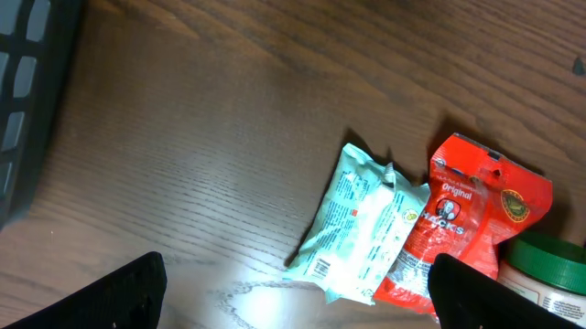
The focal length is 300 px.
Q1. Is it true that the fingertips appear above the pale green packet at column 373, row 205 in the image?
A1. no

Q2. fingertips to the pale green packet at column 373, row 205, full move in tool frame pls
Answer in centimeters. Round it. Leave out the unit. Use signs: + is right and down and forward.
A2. [+6, +6, +13]

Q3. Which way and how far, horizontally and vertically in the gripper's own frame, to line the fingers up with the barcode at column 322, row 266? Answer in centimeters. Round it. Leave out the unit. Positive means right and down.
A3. [+2, +12]

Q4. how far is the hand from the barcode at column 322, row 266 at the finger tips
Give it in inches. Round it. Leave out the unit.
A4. 7

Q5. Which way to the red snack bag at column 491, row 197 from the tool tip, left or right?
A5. right

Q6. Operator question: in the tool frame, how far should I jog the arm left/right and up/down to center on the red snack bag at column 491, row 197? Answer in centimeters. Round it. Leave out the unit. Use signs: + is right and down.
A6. [+16, +6]

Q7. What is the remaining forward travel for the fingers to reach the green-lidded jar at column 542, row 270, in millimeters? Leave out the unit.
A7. 98

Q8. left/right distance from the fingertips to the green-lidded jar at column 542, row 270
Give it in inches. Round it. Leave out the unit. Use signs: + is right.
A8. +8

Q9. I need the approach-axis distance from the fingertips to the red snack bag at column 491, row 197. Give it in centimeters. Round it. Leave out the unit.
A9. 13

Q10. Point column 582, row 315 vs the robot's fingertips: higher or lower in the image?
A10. lower

